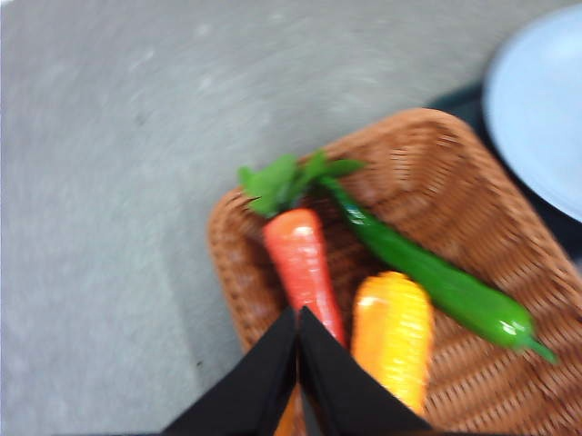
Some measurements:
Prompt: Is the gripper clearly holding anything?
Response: No, the dark gripper is over the basket but isn't clearly holding anything.

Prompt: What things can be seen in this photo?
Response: There is a brown woven basket holding a long green pepper, a red carrot-shaped item with green leaves, a yellow corn cob and part of an orange item, with a pale blue plate on something dark, a grey surface and the dark gripper.

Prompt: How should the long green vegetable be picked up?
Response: Grip it gently across the middle of its narrow body and lift it straight up so it clears the basket's rim.

Prompt: which is deeper point (129, 112) or the green pepper at pixel (436, 282)
Response: Point (129, 112).

Prompt: Compared with point (251, 147), is the corn cob at pixel (394, 335) farther from the camera? Answer yes or no.
Response: No.

